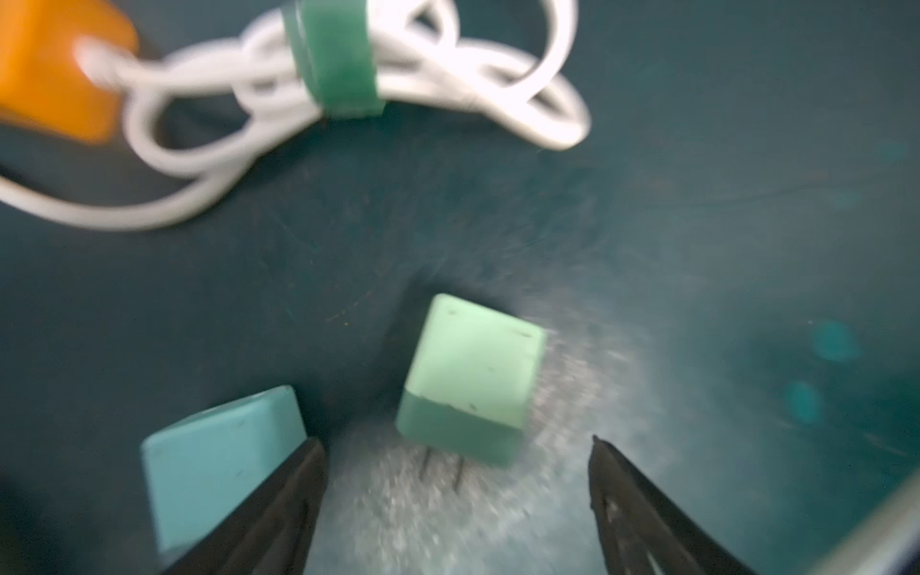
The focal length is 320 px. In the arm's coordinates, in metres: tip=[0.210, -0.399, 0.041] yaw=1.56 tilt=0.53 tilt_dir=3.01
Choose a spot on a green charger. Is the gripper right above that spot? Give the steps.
Green charger: pixel (473, 379)
Spot straight below the gripper: (454, 454)
Error right in the picture ~ 0.006 m
Error up in the picture ~ 0.021 m
Picture right, in the arm's axes = (cos(yaw), sin(yaw)) = (cos(1.56), sin(1.56)) = (0.011, 1.000)
Picture up, in the arm's axes = (-sin(yaw), cos(yaw)) = (-1.000, 0.011)
Move = error right * picture right + error up * picture up = 0.006 * (0.011, 1.000) + 0.021 * (-1.000, 0.011) = (-0.021, 0.006) m
Goal = tip + move = (0.210, -0.399) + (-0.021, 0.006) = (0.189, -0.393) m
Distance to move = sqrt((-0.021)**2 + 0.006**2) = 0.022 m
Lined up (within 0.02 m)? 0.022 >= 0.02, so no
